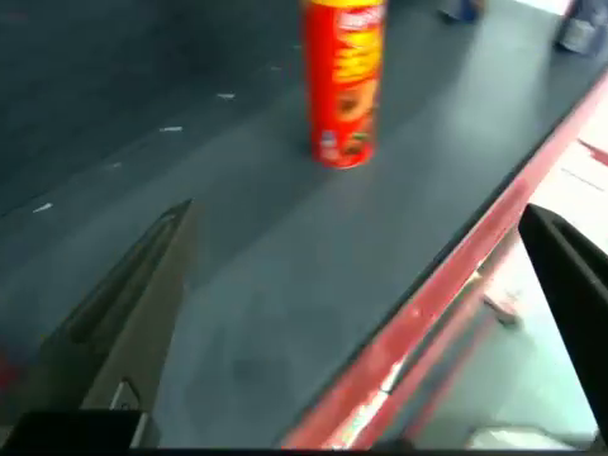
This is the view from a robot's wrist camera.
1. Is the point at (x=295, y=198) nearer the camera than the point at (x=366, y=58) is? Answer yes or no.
No
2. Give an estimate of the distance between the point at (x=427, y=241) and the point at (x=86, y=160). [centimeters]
33.1
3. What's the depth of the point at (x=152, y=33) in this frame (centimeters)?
38.8
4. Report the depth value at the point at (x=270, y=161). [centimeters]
46.9
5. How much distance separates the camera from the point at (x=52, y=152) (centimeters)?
38.2
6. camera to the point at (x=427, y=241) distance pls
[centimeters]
38.1
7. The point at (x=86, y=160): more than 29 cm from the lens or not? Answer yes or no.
Yes
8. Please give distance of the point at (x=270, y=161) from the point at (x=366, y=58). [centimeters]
16.2
